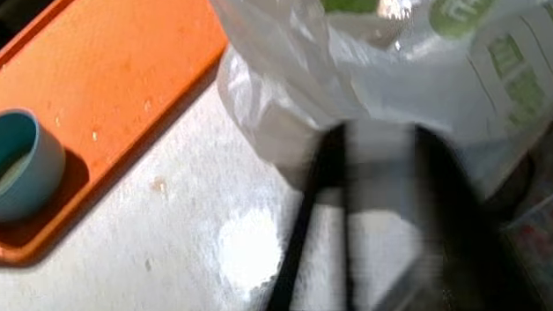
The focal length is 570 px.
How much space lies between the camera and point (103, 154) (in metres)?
0.642

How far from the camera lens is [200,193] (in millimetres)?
555

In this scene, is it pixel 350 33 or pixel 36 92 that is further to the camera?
pixel 36 92

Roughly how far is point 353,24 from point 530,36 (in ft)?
0.392

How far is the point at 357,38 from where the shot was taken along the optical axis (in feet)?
1.259

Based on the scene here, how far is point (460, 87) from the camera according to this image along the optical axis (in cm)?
34.6

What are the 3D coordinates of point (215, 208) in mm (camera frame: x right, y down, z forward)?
(-54, 48, 537)

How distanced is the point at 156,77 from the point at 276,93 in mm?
282

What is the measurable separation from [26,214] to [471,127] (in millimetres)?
479

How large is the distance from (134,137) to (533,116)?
0.418 metres

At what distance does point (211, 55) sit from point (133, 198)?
0.177 metres

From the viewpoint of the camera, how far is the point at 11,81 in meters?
0.808

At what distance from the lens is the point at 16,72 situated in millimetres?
814

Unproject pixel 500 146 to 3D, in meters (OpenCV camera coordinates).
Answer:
(0.158, -0.007, 0.389)

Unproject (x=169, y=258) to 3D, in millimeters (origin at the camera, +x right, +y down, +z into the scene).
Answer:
(-95, 94, 533)

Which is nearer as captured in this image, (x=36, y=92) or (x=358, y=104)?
(x=358, y=104)

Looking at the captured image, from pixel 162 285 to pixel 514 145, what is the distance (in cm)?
32.3

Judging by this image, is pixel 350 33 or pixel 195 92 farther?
pixel 195 92

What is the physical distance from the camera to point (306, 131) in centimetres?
41.6

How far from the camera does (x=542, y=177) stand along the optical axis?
124.6cm

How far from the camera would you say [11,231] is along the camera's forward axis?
2.071 ft
